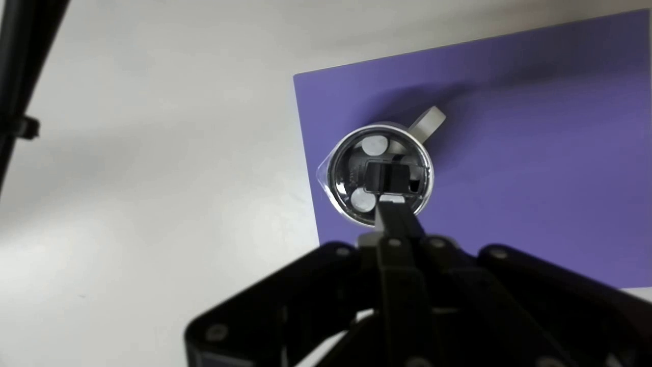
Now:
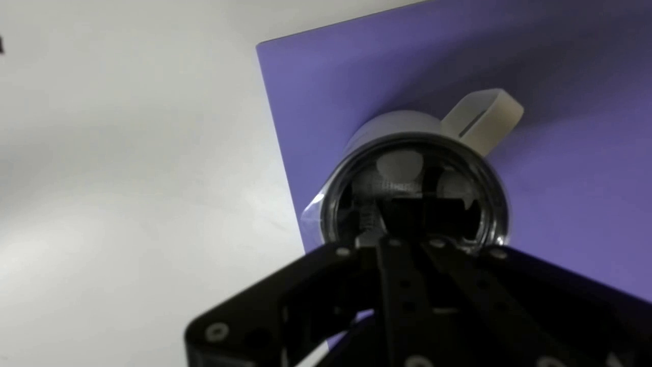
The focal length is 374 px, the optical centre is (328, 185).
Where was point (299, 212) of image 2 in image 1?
[313, 189]
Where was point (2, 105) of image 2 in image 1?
[119, 107]
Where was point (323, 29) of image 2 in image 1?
[336, 69]
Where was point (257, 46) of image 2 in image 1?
[294, 76]
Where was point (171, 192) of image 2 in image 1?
[226, 171]
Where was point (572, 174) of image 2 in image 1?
[495, 170]
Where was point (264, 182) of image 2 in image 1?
[290, 167]
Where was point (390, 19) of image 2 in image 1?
[379, 65]
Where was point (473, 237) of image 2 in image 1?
[415, 189]
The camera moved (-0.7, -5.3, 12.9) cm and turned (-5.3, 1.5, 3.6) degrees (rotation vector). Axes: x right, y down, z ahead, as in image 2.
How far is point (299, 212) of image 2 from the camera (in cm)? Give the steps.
In image 1: (313, 189)
Lens distortion: small
Corrected for the turn = (313, 189) rotated by (5.3, -1.5, -3.6) degrees = (302, 156)
Parallax in y = 156 - 212 = -56 px
Pixels from centre = 156 - 185 = -29 px
Depth = (focal length * move down - pixels from centre * move ahead) / parallax = (374 * (-5.3) - (-29) * 12.9) / (-56) = (-1982.2 - (-374.1)) / (-56) = -1608.1 / (-56) = 28.7 cm
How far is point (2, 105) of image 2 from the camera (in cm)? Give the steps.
In image 1: (119, 107)
Lens distortion: small
Corrected for the turn = (119, 107) rotated by (5.3, -1.5, -3.6) degrees = (95, 83)
Parallax in x = 95 - 2 = 93 px
Pixels from centre = 95 - 328 = -233 px
Depth = (focal length * move right - pixels from centre * move ahead) / parallax = (374 * (-0.7) - (-233) * 12.9) / 93 = (-261.8 - (-3005.7)) / 93 = 2743.9 / 93 = 29.5 cm
